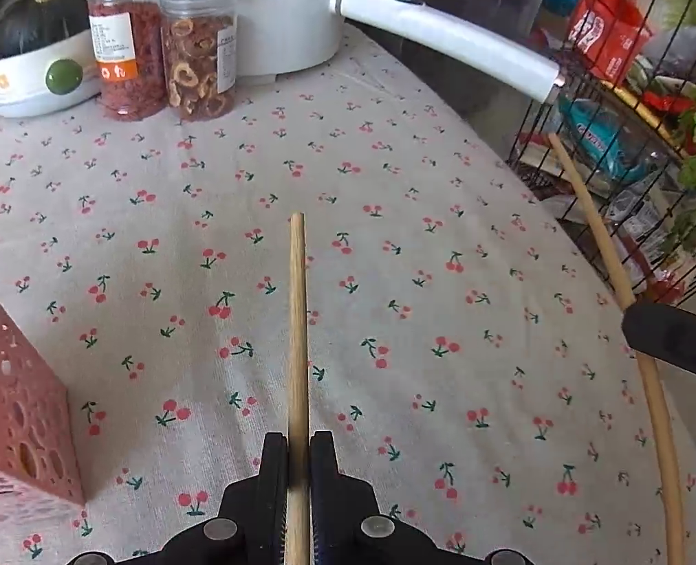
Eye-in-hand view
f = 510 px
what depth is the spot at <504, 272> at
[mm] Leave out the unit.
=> 284
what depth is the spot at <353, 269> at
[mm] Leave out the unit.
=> 259
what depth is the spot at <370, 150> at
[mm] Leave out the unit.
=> 338
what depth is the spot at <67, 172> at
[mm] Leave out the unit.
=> 265
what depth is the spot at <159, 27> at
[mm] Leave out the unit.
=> 267
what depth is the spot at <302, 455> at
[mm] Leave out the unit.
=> 102
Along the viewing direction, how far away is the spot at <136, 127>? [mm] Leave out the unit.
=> 308
